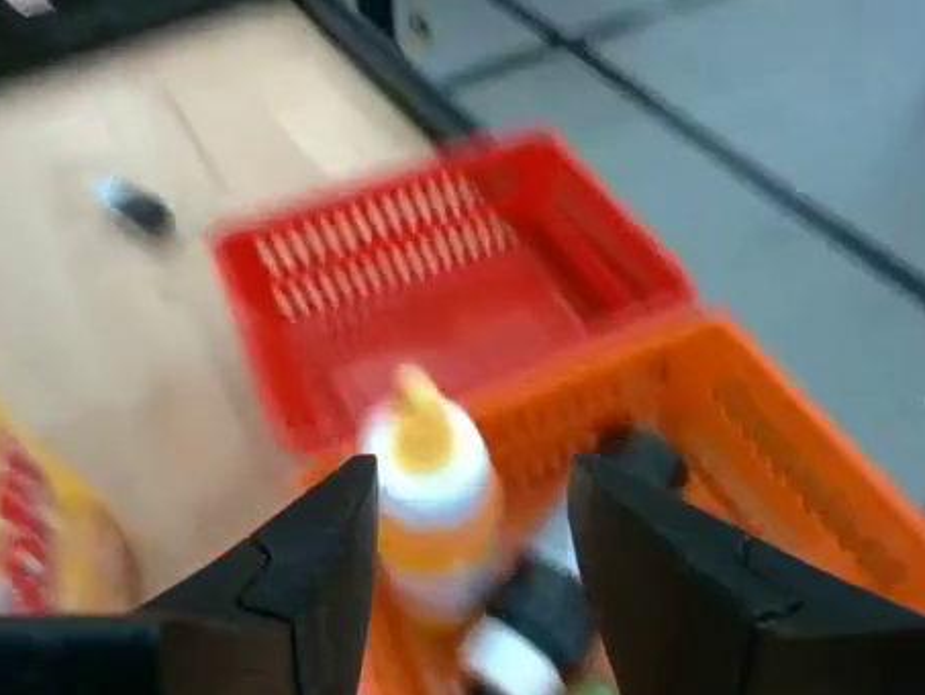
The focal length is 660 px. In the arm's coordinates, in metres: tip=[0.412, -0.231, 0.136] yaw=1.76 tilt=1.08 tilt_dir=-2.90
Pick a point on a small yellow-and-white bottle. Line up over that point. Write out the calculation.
Small yellow-and-white bottle: pixel (425, 487)
Spot straight below the gripper: (476, 668)
Error right in the image ≈ -0.009 m
Error up in the image ≈ 0.016 m
Image right, in the arm's axes = (cos(yaw), sin(yaw)) = (cos(1.76), sin(1.76)) = (-0.188, 0.982)
Image up, in the arm's axes = (-sin(yaw), cos(yaw)) = (-0.982, -0.188)
Move = error right · image right + error up · image up = -0.009 · (-0.188, 0.982) + 0.016 · (-0.982, -0.188) = (-0.014, -0.012) m
Target = tip + move = (0.412, -0.231) + (-0.014, -0.012) = (0.398, -0.243) m
Distance to move = √((-0.014)² + (-0.012)²) = 0.018 m
Lined up already (within 0.02 m)? 0.018 < 0.02, so yes
